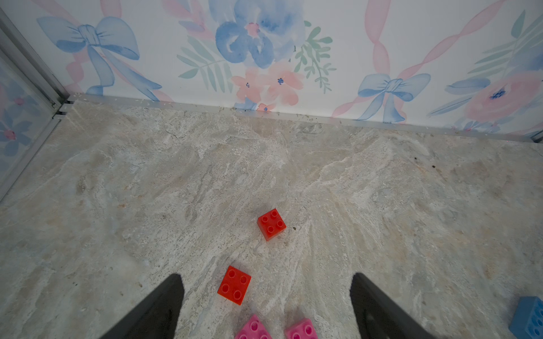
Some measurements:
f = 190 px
Estimate how far from the lens the red square brick at pixel (234, 285) is. I need it in mm. Answer in a sentence. From where the picture was taken, the red square brick at pixel (234, 285) is about 232 millimetres away.
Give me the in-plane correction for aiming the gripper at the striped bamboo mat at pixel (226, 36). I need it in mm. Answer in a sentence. I don't see a striped bamboo mat.
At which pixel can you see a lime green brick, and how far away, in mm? There isn't a lime green brick in this view.
